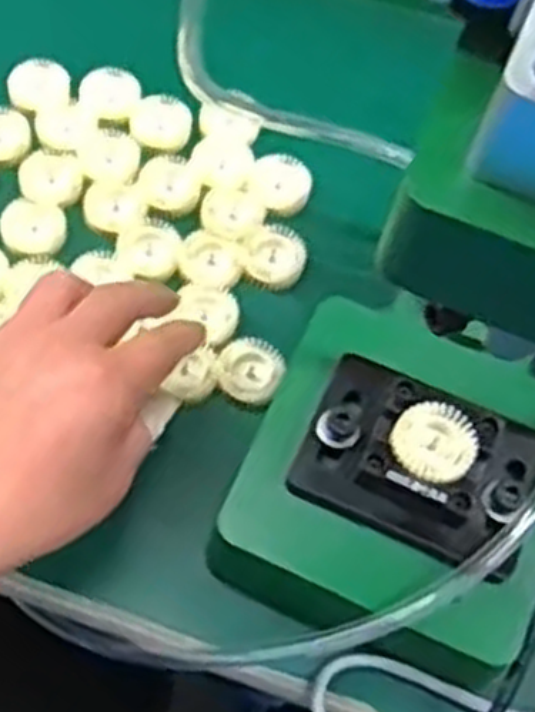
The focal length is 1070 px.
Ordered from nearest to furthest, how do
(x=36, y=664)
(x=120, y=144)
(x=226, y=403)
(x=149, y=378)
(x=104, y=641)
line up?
(x=149, y=378)
(x=104, y=641)
(x=226, y=403)
(x=120, y=144)
(x=36, y=664)

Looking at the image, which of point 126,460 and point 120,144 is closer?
point 126,460

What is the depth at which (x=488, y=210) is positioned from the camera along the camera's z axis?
9.45 inches

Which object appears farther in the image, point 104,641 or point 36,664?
point 36,664

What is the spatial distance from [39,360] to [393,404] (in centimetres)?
14.2

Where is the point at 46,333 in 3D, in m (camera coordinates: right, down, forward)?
(-0.083, -0.009, 0.396)

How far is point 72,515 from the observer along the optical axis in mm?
390

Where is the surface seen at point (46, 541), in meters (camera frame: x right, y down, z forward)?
(-0.081, 0.069, 0.387)

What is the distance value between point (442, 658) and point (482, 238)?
0.252 m

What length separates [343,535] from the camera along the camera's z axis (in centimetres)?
43.4

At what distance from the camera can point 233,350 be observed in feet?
1.639

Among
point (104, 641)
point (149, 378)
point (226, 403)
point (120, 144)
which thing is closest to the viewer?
point (149, 378)

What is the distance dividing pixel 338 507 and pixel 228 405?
9.2 cm

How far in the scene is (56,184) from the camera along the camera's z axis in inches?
21.07

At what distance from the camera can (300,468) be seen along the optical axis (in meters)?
0.437

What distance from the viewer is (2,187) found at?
53.4 cm

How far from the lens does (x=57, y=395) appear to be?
379 millimetres

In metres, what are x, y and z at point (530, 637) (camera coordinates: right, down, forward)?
(0.100, 0.108, 0.423)

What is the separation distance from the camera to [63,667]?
67.0 cm

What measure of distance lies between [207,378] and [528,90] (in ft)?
0.979

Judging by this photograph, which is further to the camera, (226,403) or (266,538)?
(226,403)

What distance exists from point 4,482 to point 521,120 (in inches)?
8.87

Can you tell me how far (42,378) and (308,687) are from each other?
0.172 m
